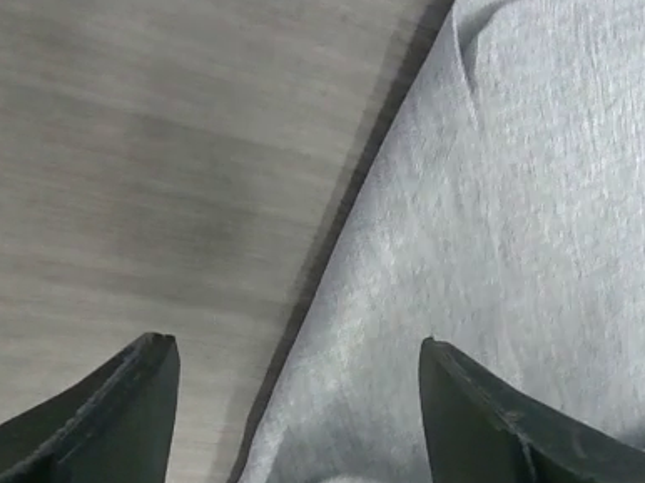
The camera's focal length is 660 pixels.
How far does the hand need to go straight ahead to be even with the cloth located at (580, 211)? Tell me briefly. 8.9cm forward.
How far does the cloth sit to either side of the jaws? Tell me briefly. 10.2cm to the right or so.
